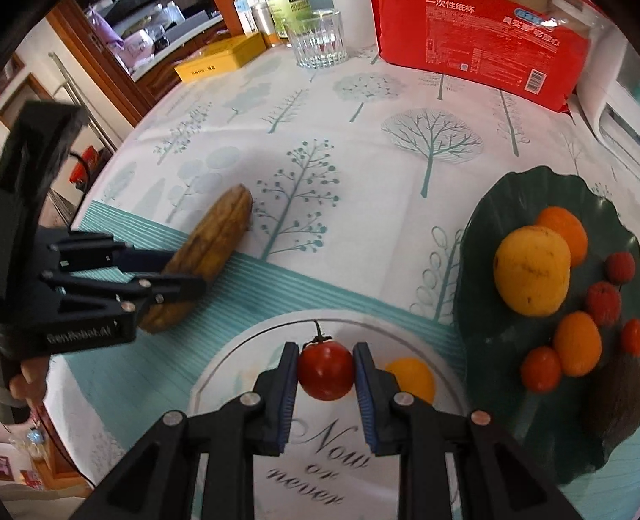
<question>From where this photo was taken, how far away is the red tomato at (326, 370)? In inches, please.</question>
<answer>4.0in</answer>
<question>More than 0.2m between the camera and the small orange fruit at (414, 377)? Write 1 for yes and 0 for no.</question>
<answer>0</answer>
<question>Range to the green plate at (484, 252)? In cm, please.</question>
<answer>13.7cm</answer>
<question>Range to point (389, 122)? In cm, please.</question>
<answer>22.4cm</answer>
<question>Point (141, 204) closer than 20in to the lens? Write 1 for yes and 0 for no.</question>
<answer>1</answer>
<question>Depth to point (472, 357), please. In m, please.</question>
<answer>0.112m</answer>
